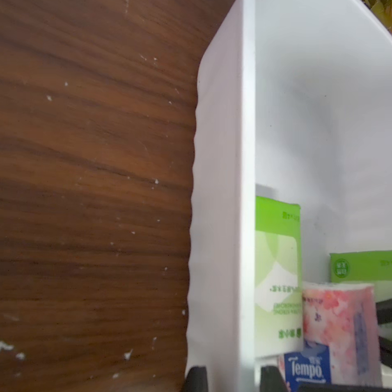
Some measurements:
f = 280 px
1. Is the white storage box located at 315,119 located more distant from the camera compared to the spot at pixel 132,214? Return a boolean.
true
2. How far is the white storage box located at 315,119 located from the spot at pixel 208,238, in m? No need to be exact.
0.15
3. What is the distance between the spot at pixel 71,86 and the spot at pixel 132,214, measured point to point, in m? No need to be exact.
0.06
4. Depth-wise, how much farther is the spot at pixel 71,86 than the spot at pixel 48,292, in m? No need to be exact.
0.02
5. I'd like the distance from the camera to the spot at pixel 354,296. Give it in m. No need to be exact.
0.12
